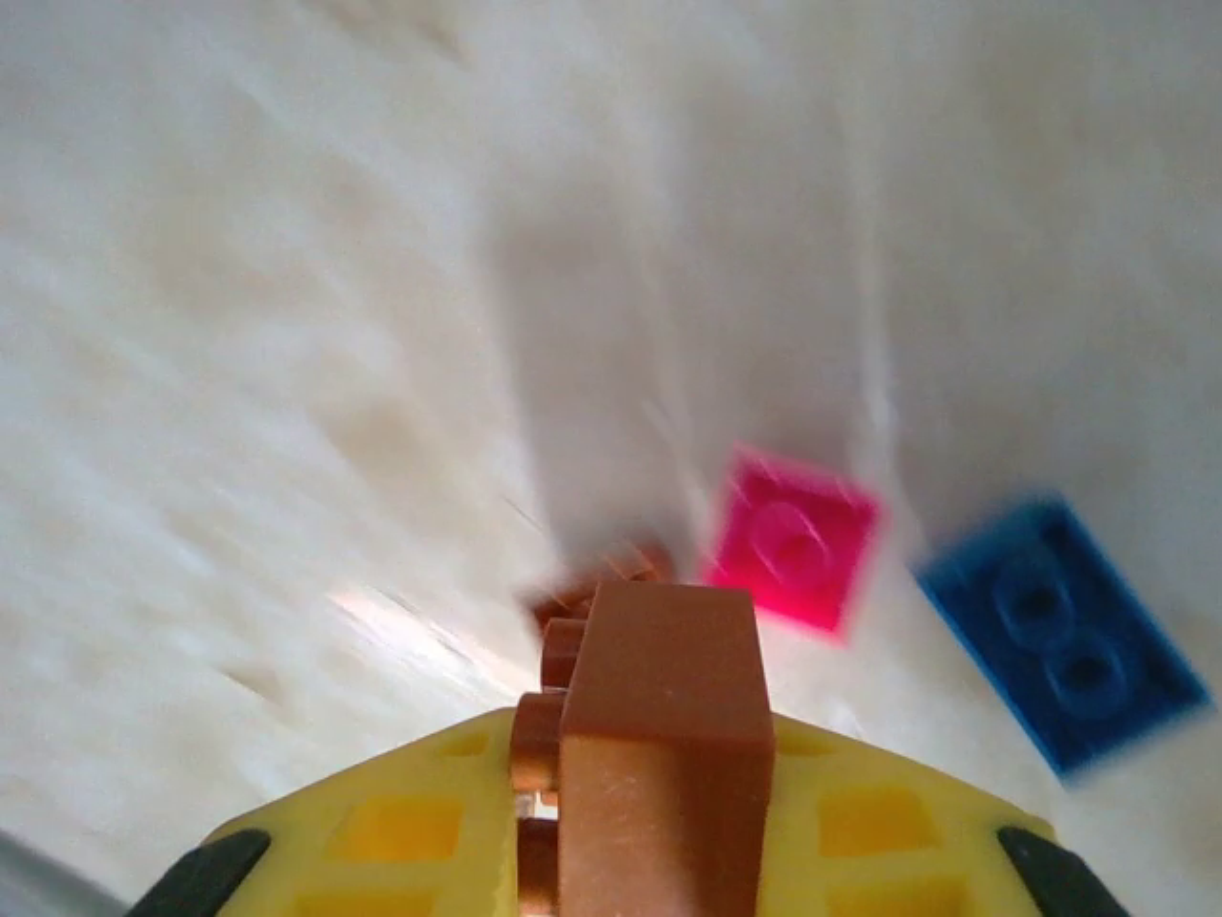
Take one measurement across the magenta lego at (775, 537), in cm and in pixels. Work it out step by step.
True size ~ 3.0 cm
Edge pixels: (721, 519), (862, 566)
Size in pixels = sqrt((862 - 721)**2 + (566 - 519)**2) = 149 px
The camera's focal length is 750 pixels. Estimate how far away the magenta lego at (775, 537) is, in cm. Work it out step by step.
Depth = focal length * true size / size in pixels = 750 * 3.0 / 149 = 15.1 cm
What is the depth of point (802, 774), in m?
0.073
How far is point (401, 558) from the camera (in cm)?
20.2
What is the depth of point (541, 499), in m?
0.193
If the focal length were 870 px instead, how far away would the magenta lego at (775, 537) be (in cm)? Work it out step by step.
Depth = focal length * true size / size in pixels = 870 * 3.0 / 149 = 17.5 cm
